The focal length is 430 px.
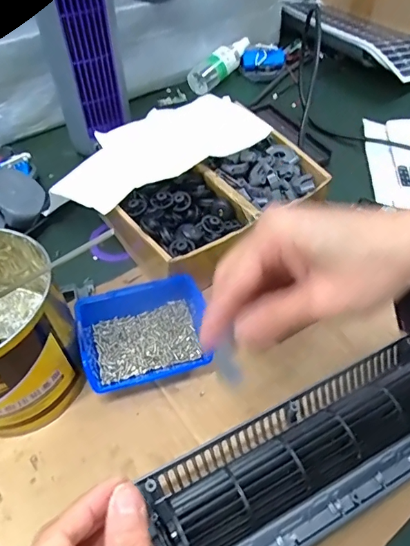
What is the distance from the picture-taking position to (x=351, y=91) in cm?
73.1

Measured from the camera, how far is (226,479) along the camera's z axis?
0.288 metres

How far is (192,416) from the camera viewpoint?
14.64 inches

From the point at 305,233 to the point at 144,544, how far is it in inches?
6.69

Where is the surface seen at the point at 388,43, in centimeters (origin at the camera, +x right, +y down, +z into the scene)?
(28.8, -36.2, 68.3)

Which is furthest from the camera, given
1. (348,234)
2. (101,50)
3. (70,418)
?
(101,50)

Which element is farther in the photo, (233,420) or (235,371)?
(233,420)

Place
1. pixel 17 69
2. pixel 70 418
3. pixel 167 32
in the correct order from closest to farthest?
pixel 70 418 < pixel 17 69 < pixel 167 32

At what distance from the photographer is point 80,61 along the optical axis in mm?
481

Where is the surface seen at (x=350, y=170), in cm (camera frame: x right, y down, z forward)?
(18.5, -13.0, 55.2)

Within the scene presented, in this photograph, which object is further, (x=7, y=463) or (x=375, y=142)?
(x=375, y=142)

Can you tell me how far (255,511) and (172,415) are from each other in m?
0.114

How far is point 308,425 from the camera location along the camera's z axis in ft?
1.029

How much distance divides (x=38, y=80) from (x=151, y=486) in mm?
550

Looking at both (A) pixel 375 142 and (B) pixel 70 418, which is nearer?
(B) pixel 70 418

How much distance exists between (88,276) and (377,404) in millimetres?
304

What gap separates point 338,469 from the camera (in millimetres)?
296

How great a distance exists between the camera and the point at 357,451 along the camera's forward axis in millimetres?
302

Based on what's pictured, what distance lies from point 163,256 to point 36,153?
326 millimetres

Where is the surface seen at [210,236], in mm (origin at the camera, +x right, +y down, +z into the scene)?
(5, -35, 417)

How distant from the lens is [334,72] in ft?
2.428

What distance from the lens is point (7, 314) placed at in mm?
381

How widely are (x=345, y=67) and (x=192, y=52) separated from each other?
0.253 m
